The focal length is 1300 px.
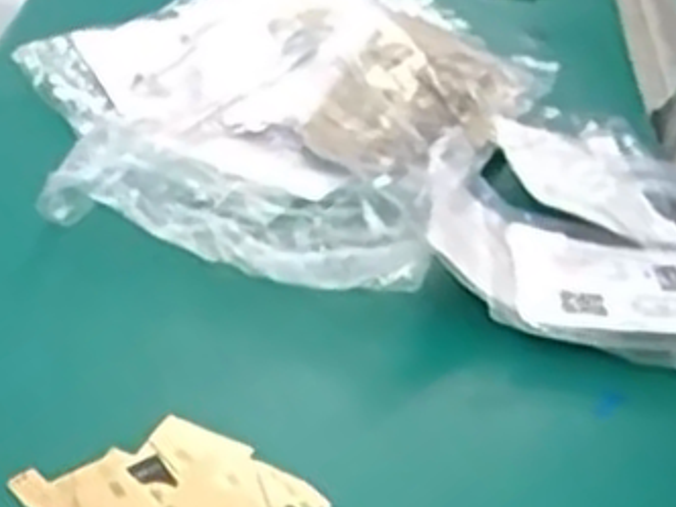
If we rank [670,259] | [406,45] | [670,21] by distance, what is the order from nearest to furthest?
[670,259]
[406,45]
[670,21]

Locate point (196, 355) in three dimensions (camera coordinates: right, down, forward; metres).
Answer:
(-0.049, 0.035, 0.442)

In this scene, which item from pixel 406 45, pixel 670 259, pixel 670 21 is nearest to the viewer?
pixel 670 259

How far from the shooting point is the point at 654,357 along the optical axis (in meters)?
0.451

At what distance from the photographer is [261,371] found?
43.9 cm

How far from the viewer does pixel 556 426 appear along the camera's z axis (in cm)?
42.9

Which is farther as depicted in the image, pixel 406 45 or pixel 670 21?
pixel 670 21

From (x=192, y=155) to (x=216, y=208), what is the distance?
1.97 inches

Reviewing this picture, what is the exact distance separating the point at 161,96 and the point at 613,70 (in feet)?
0.712

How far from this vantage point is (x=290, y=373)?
44.0 centimetres

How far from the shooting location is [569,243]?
1.613 ft

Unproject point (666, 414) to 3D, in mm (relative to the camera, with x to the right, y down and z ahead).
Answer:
(104, 52, 435)

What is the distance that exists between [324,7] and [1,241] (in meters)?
0.183

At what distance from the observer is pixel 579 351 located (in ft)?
1.465

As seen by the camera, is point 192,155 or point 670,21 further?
point 670,21

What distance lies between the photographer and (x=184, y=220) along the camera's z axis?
46.8cm

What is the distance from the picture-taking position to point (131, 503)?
1.222 ft

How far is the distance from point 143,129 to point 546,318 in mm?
185

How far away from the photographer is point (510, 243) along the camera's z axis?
481 mm

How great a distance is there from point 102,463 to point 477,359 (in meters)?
0.133

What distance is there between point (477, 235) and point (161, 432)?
5.70 inches

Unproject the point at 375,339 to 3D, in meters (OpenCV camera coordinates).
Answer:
(0.012, 0.029, 0.446)
